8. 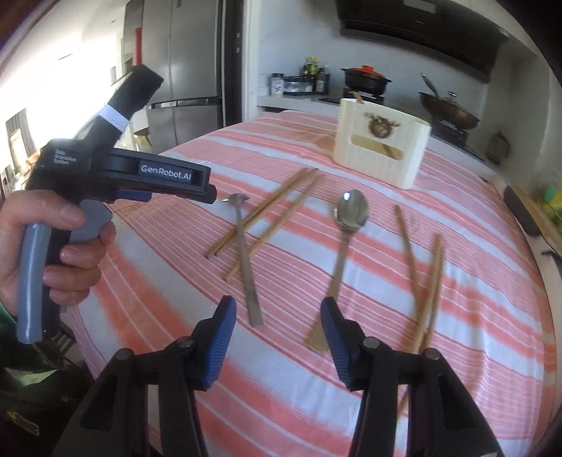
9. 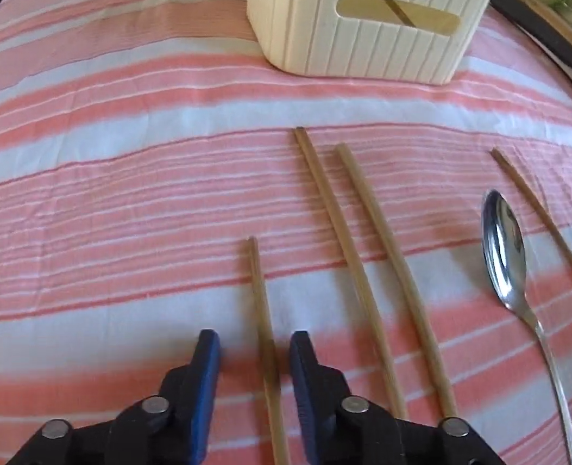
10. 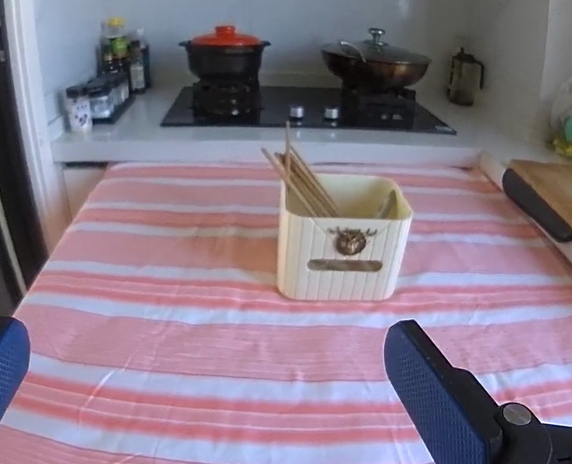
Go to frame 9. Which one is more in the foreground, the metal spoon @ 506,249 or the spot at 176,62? The metal spoon @ 506,249.
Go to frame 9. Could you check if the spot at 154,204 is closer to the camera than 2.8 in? No.
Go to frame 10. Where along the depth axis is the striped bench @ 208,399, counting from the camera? 16.1 in.
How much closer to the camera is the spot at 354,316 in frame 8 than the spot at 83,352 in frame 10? 10.9 in.
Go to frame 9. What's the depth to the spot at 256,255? 5.5 in.
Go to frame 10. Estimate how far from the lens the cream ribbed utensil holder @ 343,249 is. 20.2 in.
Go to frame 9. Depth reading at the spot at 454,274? 5.9 in.
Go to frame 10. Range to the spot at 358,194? 24.0 in.
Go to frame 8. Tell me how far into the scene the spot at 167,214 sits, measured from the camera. 9.7 in.
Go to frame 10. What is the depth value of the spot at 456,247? 26.7 in.
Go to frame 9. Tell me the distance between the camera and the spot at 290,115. 7.3 in.
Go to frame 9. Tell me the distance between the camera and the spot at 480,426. 4.5 in.
